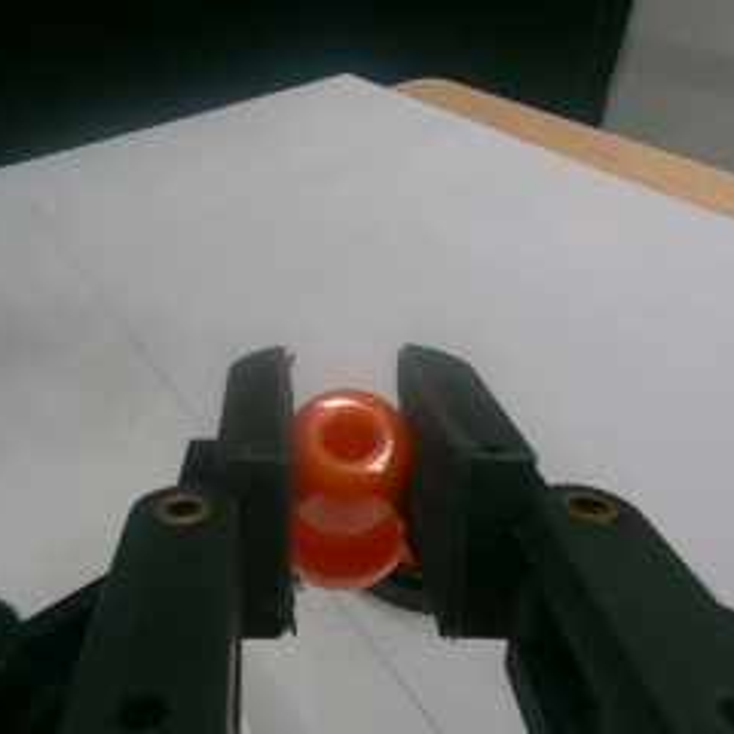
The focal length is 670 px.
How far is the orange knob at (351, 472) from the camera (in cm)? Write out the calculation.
True span ≈ 2.8 cm
Edge pixels: (351, 389), (351, 585)
Span in pixels = 585 - 389 = 196 px
Depth = focal length · true span / span in pixels = 670 · 2.8 / 196 = 9.6 cm
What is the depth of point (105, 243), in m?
0.367
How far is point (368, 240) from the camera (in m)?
0.354
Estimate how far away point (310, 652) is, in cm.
18.4
